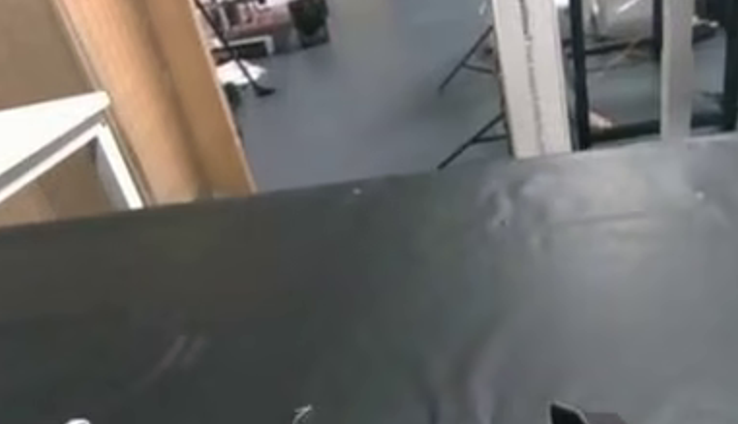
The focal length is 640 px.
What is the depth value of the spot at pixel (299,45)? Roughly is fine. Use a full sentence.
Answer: The z-distance from the camera to the spot at pixel (299,45) is 517 centimeters.
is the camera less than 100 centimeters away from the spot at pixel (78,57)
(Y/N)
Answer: N
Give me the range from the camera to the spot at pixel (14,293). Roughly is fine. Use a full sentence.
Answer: From the lens, the spot at pixel (14,293) is about 57 centimeters away.
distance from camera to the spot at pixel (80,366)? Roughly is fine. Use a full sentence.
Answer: From the lens, the spot at pixel (80,366) is about 45 centimeters away.
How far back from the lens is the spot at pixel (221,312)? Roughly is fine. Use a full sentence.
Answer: The camera sees the spot at pixel (221,312) at a depth of 46 centimeters.
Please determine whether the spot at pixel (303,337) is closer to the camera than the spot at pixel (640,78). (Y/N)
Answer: Y
